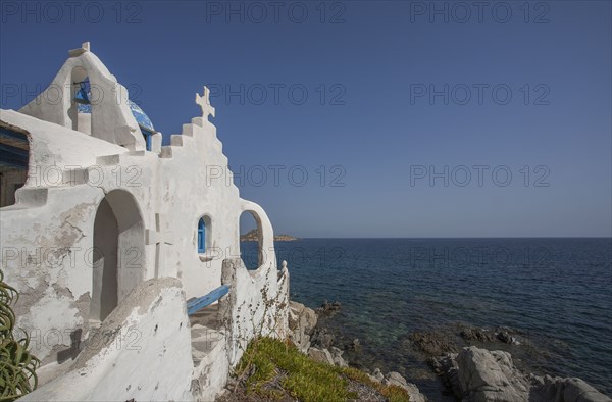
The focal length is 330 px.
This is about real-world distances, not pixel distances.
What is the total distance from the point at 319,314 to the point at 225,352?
78.6ft

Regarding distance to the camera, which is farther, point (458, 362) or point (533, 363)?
point (533, 363)

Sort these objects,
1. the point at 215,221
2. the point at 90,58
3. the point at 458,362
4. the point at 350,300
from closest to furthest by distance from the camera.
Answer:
the point at 90,58 < the point at 215,221 < the point at 458,362 < the point at 350,300

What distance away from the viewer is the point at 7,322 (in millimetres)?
3572

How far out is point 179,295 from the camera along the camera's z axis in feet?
14.5

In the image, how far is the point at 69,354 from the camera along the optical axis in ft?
16.6

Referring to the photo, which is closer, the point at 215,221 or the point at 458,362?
the point at 215,221

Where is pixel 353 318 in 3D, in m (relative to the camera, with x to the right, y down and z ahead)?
(3.98, 9.89, 27.78)

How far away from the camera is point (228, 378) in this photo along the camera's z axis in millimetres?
6223

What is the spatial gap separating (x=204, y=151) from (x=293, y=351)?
6240 millimetres

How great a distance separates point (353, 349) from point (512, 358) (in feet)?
30.9

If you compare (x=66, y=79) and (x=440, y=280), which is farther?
(x=440, y=280)

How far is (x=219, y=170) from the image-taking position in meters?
10.8

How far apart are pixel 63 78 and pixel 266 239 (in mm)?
7929

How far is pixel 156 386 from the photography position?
13.0 ft

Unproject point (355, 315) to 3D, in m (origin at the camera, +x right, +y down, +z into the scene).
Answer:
(4.28, 9.93, 28.66)

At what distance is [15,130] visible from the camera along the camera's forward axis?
18.1ft

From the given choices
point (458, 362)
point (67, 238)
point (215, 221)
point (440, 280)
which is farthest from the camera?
point (440, 280)

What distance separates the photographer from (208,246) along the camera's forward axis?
10266 millimetres

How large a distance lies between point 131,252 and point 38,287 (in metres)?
2.41

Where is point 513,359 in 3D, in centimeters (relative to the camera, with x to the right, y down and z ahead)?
(1232, 941, 1964)

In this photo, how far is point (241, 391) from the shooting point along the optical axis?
20.0ft

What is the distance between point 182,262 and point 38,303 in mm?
4046
